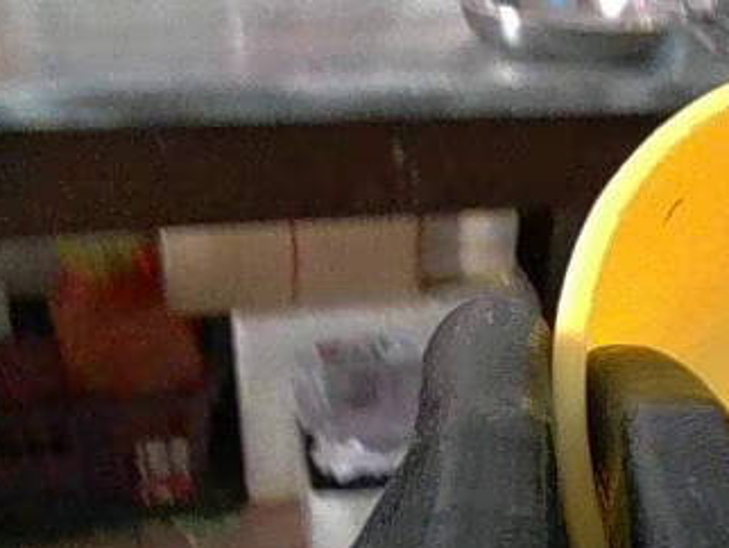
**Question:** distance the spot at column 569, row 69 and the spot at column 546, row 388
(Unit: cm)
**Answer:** 52.4

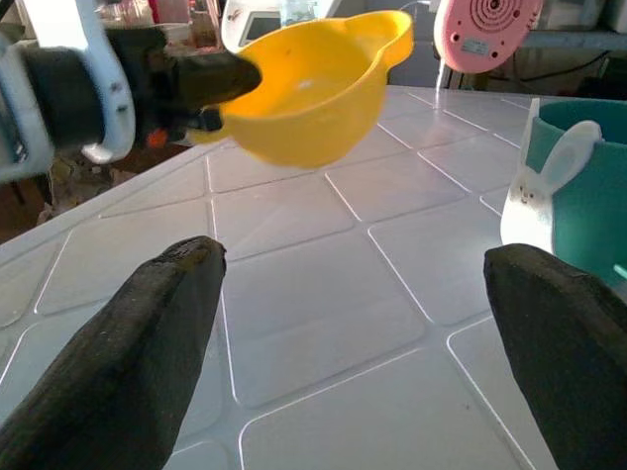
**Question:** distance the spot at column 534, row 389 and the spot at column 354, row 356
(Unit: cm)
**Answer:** 12.8

